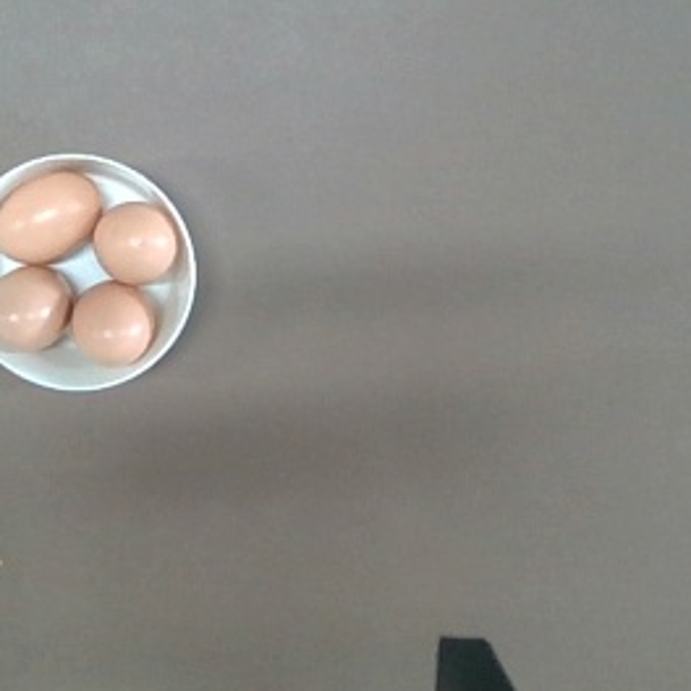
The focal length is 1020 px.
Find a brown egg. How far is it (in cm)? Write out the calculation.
Pixel: (43, 221)
Endpoints: (29, 181), (66, 256)
Apparent size = √((66 - 29)² + (256 - 181)²) = 84 px
Real size ≈ 4.2 cm
Distance = focal length · real size / apparent size = 1020 · 4.2 / 84 = 51.0 cm
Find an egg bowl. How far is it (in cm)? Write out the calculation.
Pixel: (61, 365)
Endpoints: (75, 155), (75, 391)
Apparent size = 391 - 155 = 236 px
Real size ≈ 12.0 cm
Distance = focal length · real size / apparent size = 1020 · 12.0 / 236 = 51.9 cm
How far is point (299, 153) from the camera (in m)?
0.54
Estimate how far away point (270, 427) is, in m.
0.57
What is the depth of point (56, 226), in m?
0.51
